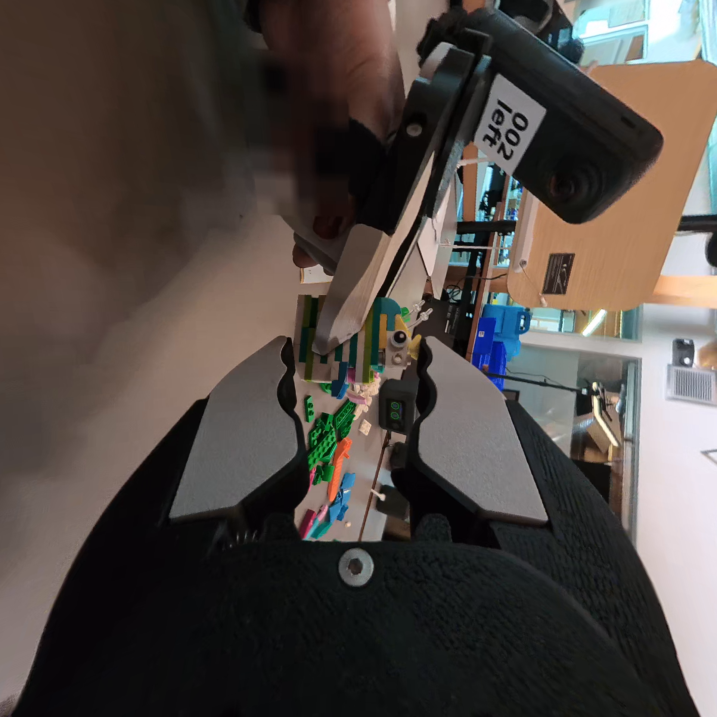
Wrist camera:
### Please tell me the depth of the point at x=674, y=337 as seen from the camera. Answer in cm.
It's roughly 327.0 centimetres from the lens.

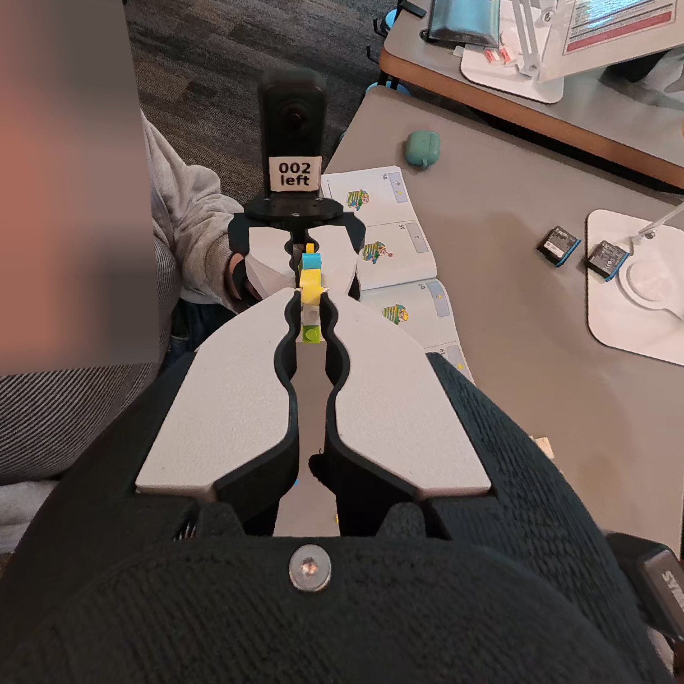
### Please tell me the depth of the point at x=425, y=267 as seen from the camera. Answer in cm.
It's roughly 50.8 centimetres from the lens.

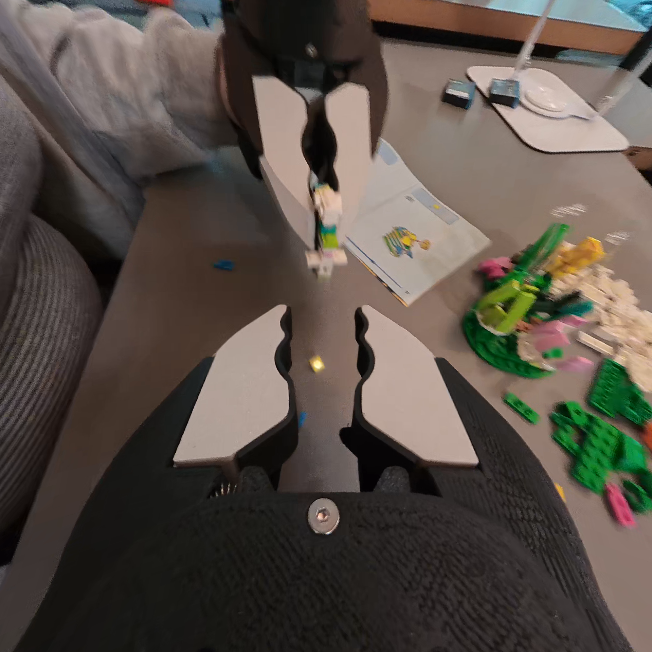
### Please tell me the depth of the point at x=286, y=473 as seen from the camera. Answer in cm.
It's roughly 16.3 centimetres from the lens.

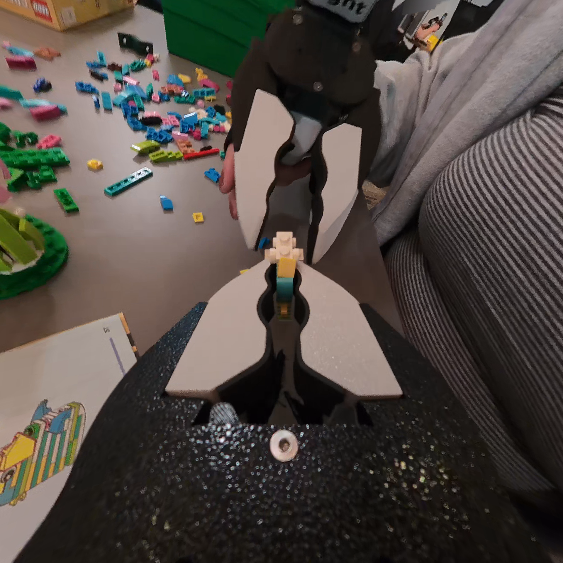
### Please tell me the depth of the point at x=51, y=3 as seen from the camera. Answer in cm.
It's roughly 30.3 centimetres from the lens.

